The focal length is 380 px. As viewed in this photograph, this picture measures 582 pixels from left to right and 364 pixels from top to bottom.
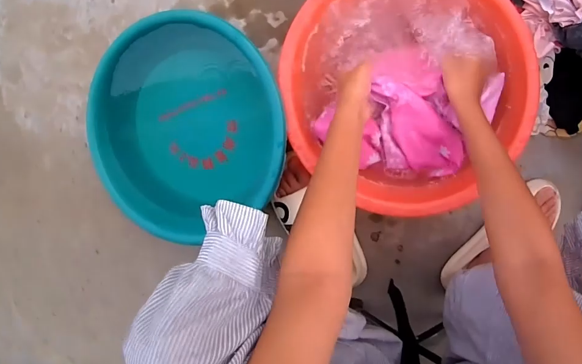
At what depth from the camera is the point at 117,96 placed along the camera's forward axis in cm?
60.8

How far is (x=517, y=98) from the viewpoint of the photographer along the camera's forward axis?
0.452 m

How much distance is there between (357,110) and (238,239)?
0.713ft

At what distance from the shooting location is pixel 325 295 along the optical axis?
12.59 inches

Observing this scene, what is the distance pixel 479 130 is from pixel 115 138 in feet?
1.904

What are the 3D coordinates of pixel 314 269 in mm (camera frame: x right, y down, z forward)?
(19, 79, 332)

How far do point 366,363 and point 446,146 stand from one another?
0.322 metres

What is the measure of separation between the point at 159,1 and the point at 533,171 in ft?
2.551

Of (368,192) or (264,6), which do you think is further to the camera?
(264,6)

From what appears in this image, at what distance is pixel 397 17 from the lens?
1.506 ft

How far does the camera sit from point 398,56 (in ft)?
1.579

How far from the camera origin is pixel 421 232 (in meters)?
0.639

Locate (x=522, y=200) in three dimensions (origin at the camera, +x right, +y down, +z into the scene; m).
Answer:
(0.227, 0.026, 0.323)

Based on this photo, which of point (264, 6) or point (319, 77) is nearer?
point (319, 77)

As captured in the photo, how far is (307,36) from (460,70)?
215mm

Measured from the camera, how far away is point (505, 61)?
0.455m

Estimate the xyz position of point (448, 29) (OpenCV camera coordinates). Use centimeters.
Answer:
(21.0, -20.3, 44.3)

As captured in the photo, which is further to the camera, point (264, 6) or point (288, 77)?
point (264, 6)

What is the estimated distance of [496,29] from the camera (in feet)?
1.427

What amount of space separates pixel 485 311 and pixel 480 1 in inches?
16.08

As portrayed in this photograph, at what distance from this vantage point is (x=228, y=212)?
35.8cm
